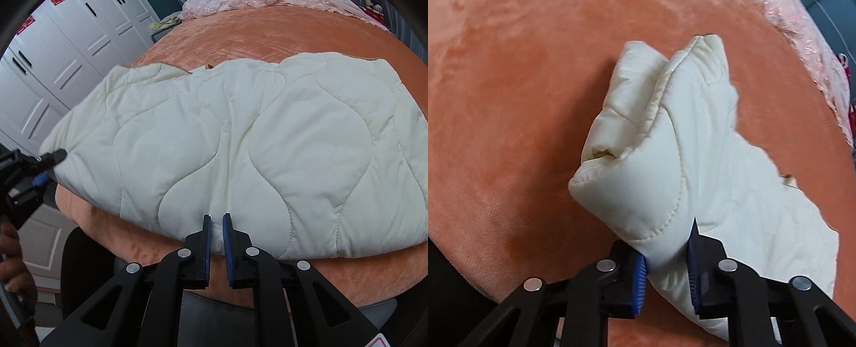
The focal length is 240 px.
Prompt: How much farther from the viewer is the point at (835, 3) than the orange plush blanket @ (489, 77)?
Response: 0.804 m

Prompt: Tell me the distance from the camera to the pink lacy bedspread @ (785, 17).
Response: 0.959 m

Prompt: Is it more than 0.02 m from the camera to the point at (813, 324)?
Response: yes

